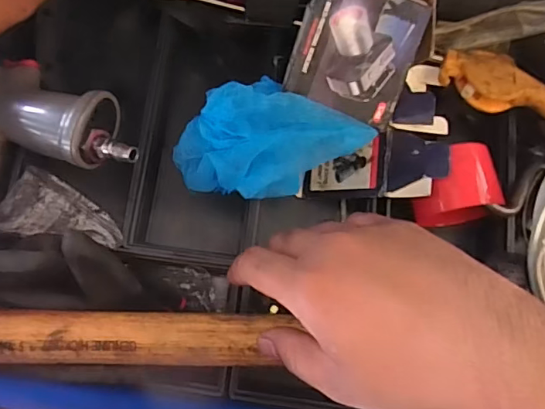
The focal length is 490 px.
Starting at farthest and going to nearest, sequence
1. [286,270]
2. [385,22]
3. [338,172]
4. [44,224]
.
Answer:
[338,172] → [44,224] → [385,22] → [286,270]

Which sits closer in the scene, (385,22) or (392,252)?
(392,252)

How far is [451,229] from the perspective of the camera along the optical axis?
0.44 m

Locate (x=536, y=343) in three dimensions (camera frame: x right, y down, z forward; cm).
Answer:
(10.1, 5.3, 20.1)

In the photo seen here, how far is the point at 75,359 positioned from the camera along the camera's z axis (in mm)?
329

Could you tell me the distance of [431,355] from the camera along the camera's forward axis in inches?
8.14

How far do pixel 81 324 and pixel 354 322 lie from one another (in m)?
0.20

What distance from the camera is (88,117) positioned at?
31.9 centimetres

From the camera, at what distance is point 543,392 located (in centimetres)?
19.4

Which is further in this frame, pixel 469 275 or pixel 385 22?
pixel 385 22

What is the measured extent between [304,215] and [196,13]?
193 mm

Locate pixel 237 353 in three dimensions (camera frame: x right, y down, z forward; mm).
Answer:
(-24, 99, 336)

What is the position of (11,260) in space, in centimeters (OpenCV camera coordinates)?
(-17.5, 3.7, 32.4)

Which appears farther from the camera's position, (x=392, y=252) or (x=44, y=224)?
(x=44, y=224)

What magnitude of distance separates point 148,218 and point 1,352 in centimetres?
14.4

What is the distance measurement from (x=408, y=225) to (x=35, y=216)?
0.894 ft

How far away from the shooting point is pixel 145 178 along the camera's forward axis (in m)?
0.39

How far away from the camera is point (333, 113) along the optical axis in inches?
12.49

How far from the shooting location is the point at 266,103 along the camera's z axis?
0.32 meters

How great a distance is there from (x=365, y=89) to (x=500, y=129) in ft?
0.49

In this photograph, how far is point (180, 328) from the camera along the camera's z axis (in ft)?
1.09

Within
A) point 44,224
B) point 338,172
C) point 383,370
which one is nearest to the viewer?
point 383,370

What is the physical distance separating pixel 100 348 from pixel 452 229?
302 millimetres
